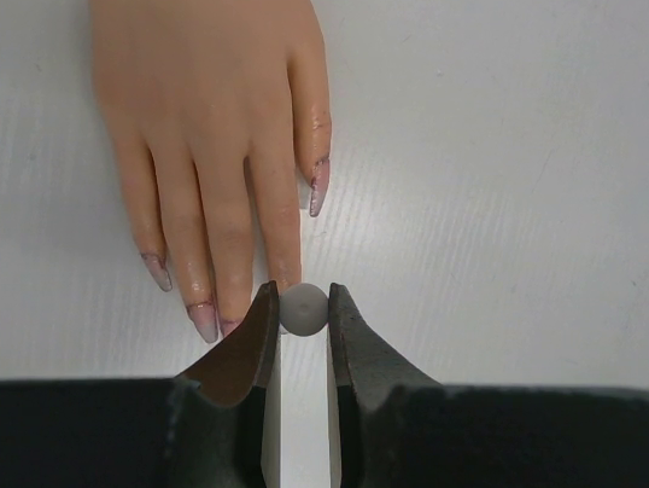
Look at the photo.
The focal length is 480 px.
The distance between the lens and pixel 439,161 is 8.9 in.
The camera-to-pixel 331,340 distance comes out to 4.0 in.
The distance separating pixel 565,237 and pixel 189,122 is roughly 8.1 in.
